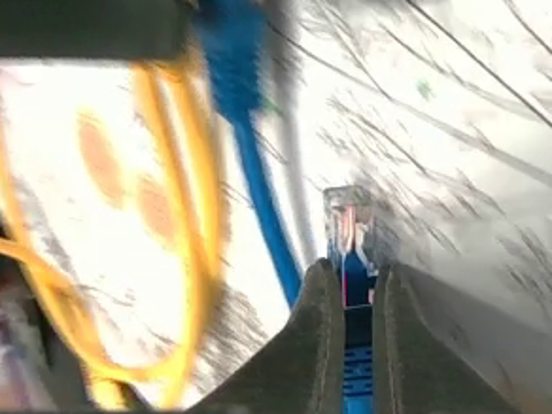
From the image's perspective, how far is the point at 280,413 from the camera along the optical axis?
0.079 meters

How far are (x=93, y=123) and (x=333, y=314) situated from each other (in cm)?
16.9

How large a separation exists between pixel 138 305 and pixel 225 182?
110 millimetres

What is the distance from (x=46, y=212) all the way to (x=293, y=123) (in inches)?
8.72

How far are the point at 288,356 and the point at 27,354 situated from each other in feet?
1.429

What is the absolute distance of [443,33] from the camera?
11.7cm

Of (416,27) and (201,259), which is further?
(201,259)

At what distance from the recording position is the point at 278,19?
15.3 centimetres

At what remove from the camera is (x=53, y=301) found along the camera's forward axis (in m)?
0.354

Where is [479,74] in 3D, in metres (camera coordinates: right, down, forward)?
(0.032, -0.021, 0.113)

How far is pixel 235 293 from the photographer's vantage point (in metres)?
0.216

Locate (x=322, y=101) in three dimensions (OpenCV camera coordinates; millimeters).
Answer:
(10, -21, 150)

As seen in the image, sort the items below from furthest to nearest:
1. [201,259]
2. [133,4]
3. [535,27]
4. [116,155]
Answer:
[116,155] > [201,259] > [133,4] > [535,27]

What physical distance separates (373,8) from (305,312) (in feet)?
0.177

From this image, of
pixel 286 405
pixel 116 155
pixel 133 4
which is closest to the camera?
pixel 286 405

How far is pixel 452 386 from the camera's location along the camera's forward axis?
0.085 m

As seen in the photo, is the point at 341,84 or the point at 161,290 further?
the point at 161,290

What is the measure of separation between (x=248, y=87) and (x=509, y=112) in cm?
5.8

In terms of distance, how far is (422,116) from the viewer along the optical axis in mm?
127

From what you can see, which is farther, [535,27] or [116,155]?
[116,155]

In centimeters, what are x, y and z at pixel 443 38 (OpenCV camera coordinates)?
(2.7, -2.7, 11.7)

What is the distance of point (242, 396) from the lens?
0.278ft

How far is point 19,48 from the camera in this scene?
0.150m
